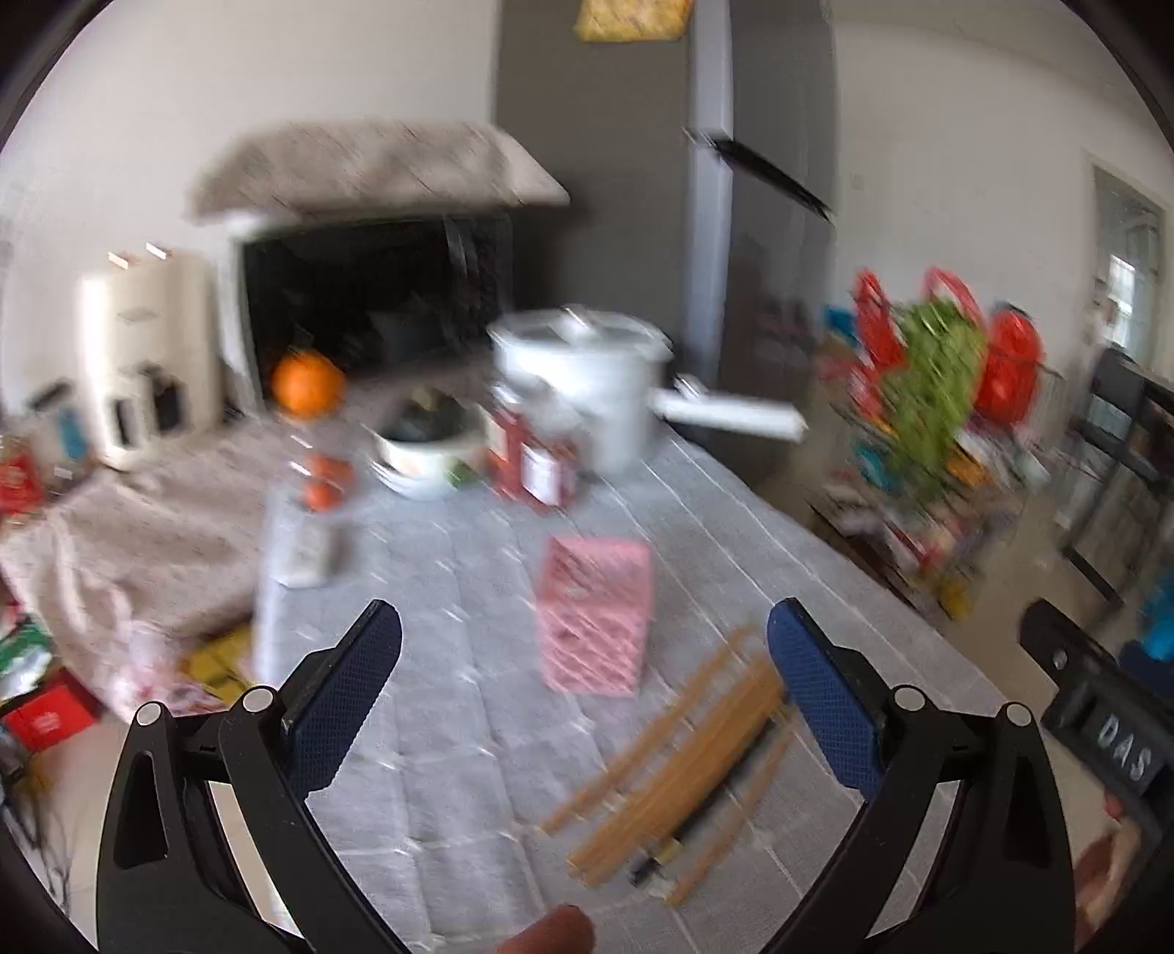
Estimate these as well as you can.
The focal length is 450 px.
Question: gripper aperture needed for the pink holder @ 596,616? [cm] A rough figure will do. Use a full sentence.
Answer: Side to side, the width of the pink holder @ 596,616 is about 8cm.

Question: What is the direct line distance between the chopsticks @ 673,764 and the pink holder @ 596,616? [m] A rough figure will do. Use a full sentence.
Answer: The distance separating the chopsticks @ 673,764 and the pink holder @ 596,616 is roughly 0.12m.

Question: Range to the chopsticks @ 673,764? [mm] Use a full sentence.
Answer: The camera is separated from the chopsticks @ 673,764 by 261mm.

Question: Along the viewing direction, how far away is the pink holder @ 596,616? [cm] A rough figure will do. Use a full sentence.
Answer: The camera sees the pink holder @ 596,616 at a depth of 28cm.

